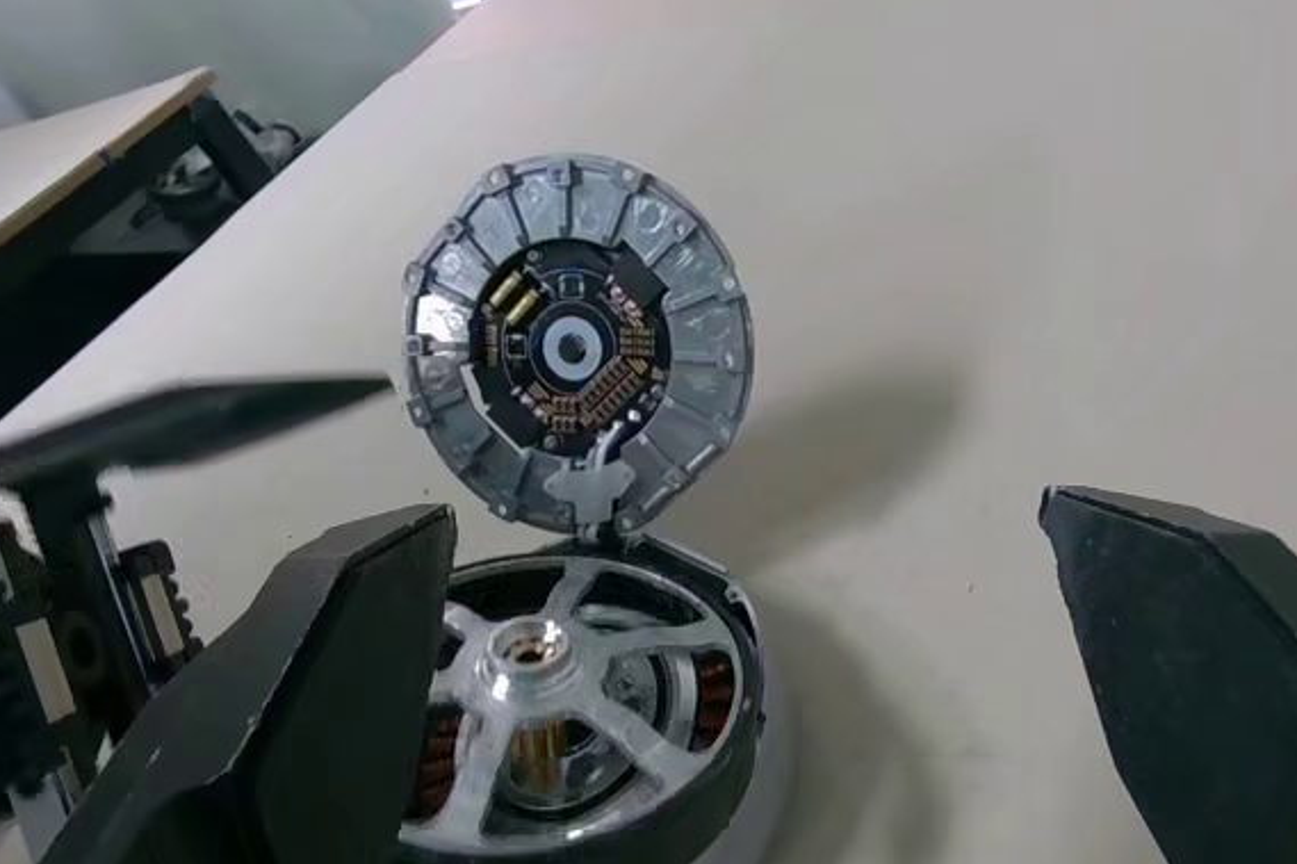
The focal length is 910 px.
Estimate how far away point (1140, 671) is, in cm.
8.3
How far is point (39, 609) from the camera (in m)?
0.173
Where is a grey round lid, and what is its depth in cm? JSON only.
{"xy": [577, 327], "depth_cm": 21.9}
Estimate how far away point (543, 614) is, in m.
0.193
